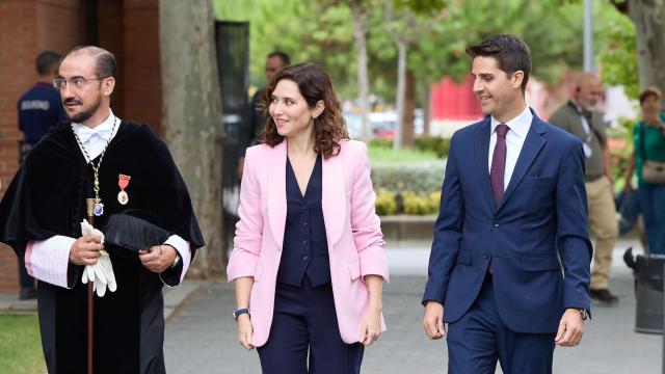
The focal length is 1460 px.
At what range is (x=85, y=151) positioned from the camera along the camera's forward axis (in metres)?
5.64

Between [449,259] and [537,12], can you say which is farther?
[537,12]

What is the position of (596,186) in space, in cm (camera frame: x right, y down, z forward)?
(228, 0, 1262)

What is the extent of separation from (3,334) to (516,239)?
587 centimetres

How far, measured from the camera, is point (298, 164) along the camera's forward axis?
5.80 metres

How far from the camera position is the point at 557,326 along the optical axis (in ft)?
19.1

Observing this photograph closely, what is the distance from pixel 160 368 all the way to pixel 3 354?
13.9 feet

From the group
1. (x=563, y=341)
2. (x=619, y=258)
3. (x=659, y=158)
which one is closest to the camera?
(x=563, y=341)

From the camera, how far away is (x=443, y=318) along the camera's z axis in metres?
5.86

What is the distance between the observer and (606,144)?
12750 millimetres

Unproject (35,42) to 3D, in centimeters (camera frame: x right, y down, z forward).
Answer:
(-263, -129, 1297)

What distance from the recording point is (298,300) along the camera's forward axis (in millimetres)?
5660

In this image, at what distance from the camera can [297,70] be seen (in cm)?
579

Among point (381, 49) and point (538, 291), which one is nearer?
point (538, 291)

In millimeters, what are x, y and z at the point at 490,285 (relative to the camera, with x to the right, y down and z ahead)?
(633, 392, 5836)

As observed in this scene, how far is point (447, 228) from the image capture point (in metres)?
5.88

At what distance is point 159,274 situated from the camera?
5.73 m

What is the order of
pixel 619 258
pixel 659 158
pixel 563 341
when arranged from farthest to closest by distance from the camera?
pixel 619 258, pixel 659 158, pixel 563 341

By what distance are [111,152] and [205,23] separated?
843 centimetres

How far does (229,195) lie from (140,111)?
4.18 feet

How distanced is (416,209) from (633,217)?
6.39 metres

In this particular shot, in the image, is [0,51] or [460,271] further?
[0,51]

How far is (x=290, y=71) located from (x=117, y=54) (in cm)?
951
